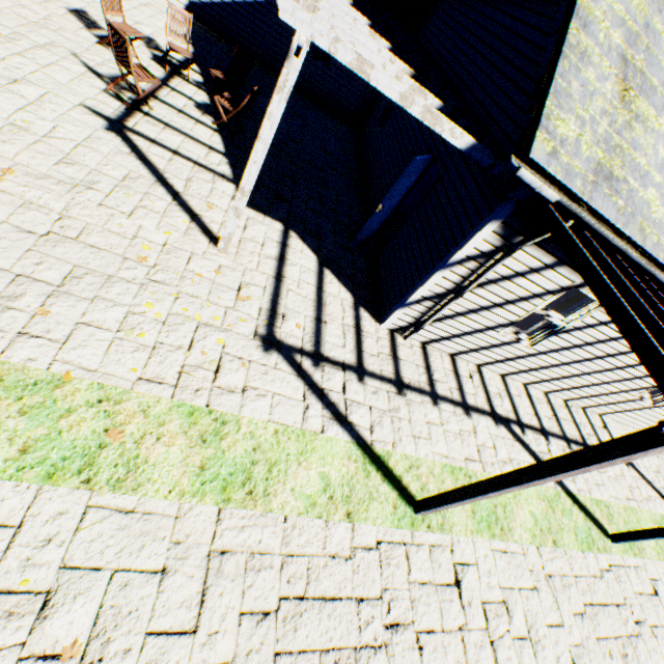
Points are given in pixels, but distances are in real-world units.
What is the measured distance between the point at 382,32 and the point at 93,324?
652cm

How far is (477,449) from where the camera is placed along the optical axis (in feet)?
19.1

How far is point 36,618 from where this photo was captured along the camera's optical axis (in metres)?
2.39

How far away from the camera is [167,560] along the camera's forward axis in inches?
115

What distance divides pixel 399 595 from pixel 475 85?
818cm

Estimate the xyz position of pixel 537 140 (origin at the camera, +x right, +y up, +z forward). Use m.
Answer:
(2.33, 2.16, 3.75)

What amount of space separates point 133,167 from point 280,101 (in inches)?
124

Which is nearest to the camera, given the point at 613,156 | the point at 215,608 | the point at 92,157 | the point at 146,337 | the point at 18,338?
the point at 215,608

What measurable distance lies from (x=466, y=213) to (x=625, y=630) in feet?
22.9

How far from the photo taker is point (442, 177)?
20.2ft

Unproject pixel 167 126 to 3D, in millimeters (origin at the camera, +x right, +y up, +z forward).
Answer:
(-3252, 4073, 6566)

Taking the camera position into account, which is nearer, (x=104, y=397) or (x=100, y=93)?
(x=104, y=397)

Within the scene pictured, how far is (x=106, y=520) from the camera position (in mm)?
2869

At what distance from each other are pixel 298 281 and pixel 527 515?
5.55 meters

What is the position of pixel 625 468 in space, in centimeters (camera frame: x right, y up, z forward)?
(724, -337, 820)

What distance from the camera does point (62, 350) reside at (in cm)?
343

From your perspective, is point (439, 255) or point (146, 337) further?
point (439, 255)

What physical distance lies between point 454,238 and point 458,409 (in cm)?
310

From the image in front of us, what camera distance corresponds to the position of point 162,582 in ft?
9.28

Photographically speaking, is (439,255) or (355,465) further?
(439,255)

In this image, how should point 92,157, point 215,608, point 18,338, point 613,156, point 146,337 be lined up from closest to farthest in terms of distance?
point 215,608, point 18,338, point 146,337, point 613,156, point 92,157

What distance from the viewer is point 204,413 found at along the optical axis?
3807 mm

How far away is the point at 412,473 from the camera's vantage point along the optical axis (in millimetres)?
4820
